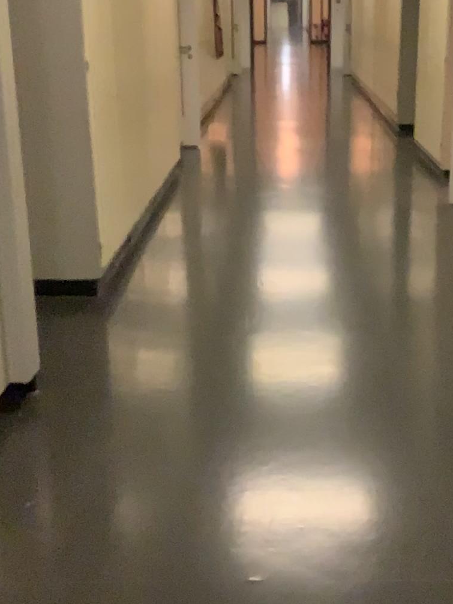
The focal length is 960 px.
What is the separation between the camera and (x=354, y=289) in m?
4.87

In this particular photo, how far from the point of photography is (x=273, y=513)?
2.78 m

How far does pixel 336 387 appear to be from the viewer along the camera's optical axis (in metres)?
3.67

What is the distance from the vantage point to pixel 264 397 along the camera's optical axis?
360cm

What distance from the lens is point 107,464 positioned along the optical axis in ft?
10.2

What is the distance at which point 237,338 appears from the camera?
4206mm

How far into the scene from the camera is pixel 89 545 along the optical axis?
2.65 meters

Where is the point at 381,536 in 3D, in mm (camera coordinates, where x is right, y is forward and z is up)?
(429, 2643, -649)

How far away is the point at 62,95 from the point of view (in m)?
4.49

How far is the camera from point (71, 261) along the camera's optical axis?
15.7ft

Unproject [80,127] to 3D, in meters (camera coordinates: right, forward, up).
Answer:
(-0.68, 4.55, 0.82)
